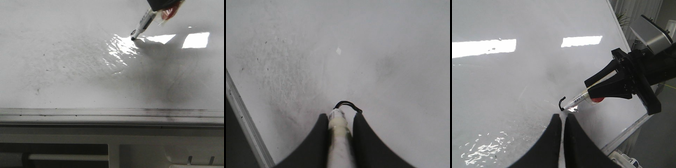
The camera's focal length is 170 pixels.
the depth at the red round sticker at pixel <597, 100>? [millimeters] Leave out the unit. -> 319
